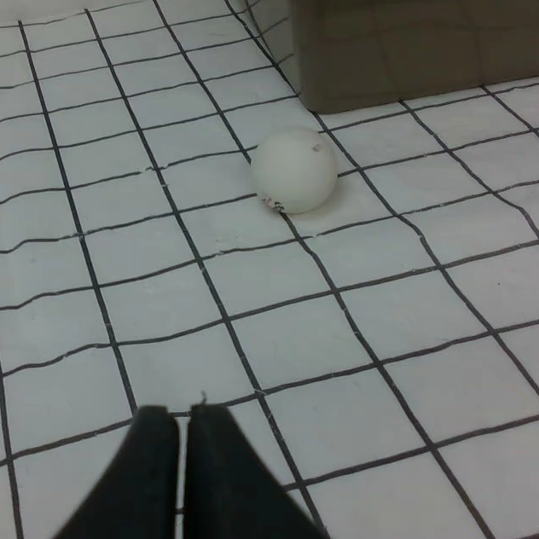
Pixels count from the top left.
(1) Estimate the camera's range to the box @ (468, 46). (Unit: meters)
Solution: Its depth is about 0.41 meters.
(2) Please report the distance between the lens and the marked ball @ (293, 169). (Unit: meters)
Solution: Roughly 0.36 meters.
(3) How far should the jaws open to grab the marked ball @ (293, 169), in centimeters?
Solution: Probably around 4 centimeters.
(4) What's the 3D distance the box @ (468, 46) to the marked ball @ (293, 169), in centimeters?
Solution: Around 13 centimeters.
